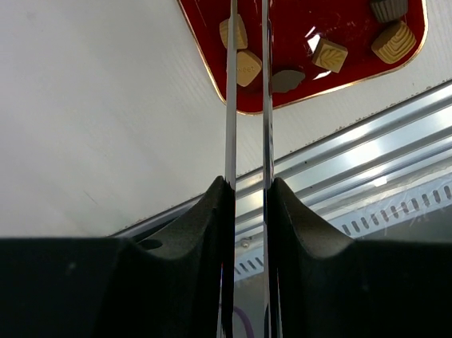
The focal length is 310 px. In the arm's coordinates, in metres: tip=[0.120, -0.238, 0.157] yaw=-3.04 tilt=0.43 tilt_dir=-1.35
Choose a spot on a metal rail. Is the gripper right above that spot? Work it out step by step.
Metal rail: pixel (415, 139)
Spot straight below the gripper: (259, 103)
Error right in the image ~ 0.146 m
Error up in the image ~ -0.037 m
Image right, in the arm's axes = (cos(yaw), sin(yaw)) = (cos(-3.04), sin(-3.04)) = (-0.995, -0.101)
Image up, in the arm's axes = (-sin(yaw), cos(yaw)) = (0.101, -0.995)
Move = error right * image right + error up * image up = 0.146 * (-0.995, -0.101) + (-0.037) * (0.101, -0.995) = (-0.149, 0.022) m
Target = tip + move = (0.120, -0.238) + (-0.149, 0.022) = (-0.029, -0.216) m
Length of the move = sqrt((-0.149)**2 + 0.022**2) = 0.151 m
Lined up (within 0.02 m)? 0.151 >= 0.02, so no
